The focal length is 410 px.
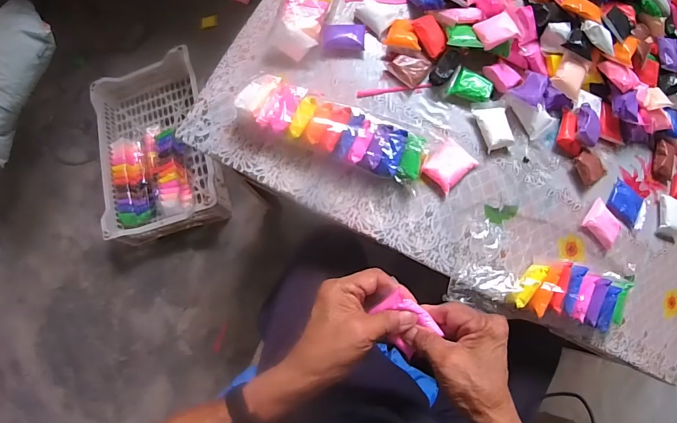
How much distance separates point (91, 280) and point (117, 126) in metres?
0.519

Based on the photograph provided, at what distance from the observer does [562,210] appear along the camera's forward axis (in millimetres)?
511

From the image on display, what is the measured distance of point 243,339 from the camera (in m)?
1.106

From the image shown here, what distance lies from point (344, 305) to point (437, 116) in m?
0.317

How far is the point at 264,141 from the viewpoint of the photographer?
543mm

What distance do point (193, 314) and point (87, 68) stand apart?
42.82 inches

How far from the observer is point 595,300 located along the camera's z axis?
448 mm

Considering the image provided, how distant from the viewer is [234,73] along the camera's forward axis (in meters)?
0.568

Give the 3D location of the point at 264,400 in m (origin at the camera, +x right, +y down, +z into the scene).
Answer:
(-0.063, 0.169, 0.330)

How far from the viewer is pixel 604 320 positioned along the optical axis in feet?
1.456

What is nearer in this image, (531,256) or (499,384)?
(499,384)

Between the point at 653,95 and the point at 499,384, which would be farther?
the point at 653,95

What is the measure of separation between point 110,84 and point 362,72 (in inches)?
38.98

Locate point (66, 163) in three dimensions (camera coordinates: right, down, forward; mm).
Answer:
(-1002, -171, 1243)

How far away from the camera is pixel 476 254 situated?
507 mm

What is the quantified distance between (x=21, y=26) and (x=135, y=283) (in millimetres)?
804

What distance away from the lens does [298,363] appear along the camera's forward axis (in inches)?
13.08

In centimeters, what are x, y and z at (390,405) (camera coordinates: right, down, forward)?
(7.2, 25.4, 48.6)

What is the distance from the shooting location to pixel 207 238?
3.672 feet

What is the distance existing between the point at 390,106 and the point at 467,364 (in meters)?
0.364
